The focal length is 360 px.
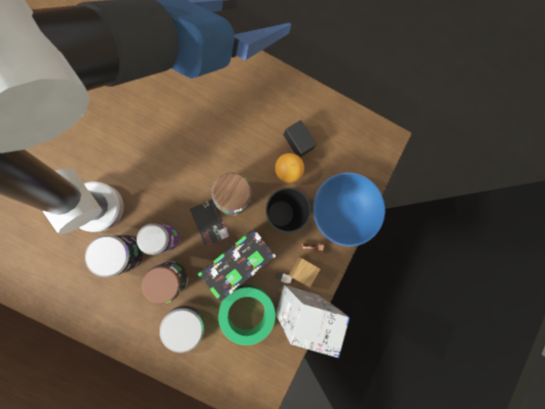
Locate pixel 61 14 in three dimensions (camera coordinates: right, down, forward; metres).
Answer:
(-0.140, -0.127, 0.241)

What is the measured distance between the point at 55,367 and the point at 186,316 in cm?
47.7

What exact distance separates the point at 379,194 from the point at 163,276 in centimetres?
45.4

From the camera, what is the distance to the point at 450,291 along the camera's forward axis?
866mm

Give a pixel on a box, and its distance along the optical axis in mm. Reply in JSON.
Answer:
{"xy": [311, 321], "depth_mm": 549}

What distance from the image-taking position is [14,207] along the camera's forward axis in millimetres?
721

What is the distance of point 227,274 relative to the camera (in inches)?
26.52

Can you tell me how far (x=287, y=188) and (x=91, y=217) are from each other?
0.344 metres

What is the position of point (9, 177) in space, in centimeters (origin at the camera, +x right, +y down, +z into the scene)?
(-26.5, -2.7, 36.4)

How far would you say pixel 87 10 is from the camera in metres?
0.255

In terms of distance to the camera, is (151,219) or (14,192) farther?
(151,219)

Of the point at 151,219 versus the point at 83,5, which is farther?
the point at 151,219

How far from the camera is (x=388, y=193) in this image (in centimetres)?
172.9

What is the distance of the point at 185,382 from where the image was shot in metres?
0.725

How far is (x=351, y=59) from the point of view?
1.768 meters

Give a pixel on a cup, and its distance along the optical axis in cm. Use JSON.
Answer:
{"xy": [288, 210], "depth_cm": 77.1}

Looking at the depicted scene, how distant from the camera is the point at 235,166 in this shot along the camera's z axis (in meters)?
0.772

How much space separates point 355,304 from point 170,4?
1.240 metres
